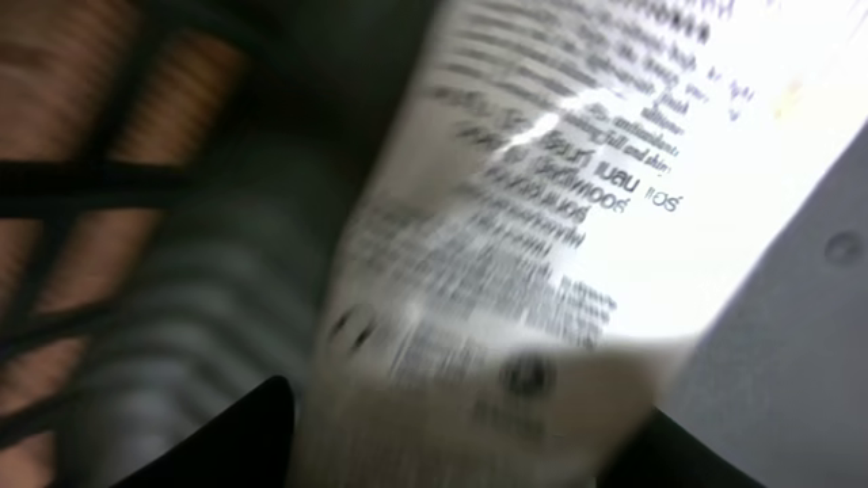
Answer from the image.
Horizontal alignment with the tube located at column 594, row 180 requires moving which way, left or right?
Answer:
From what I can see, right.
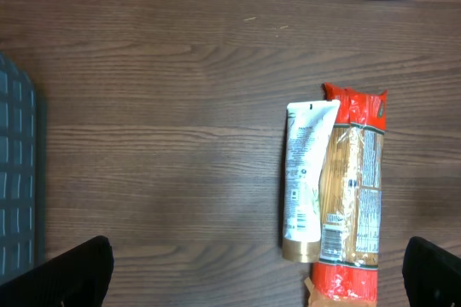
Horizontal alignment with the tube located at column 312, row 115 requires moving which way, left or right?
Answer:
From what I can see, right.
